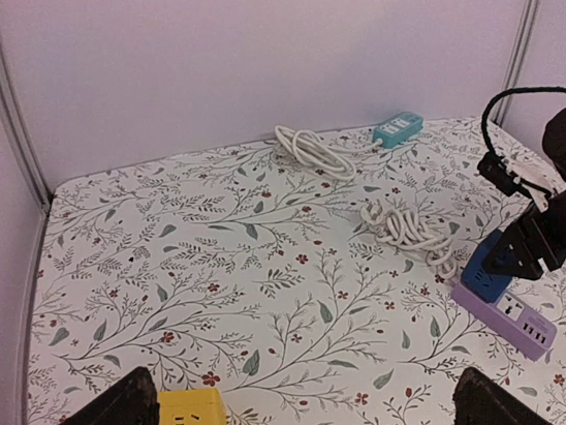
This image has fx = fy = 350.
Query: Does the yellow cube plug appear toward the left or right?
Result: left
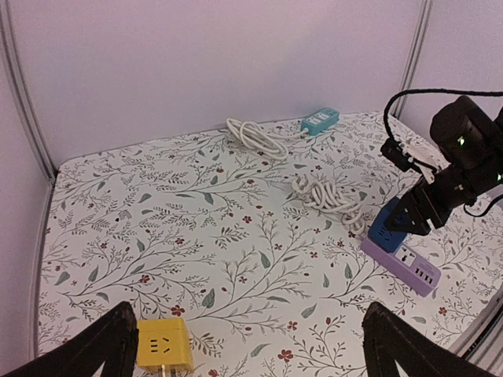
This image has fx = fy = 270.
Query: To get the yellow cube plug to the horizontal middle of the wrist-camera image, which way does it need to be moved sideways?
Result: right
